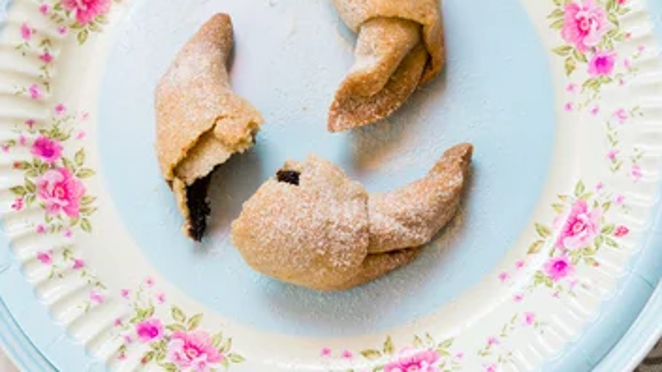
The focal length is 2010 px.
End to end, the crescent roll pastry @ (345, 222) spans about 67 millimeters.
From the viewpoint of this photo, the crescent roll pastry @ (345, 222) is 581 millimeters away.
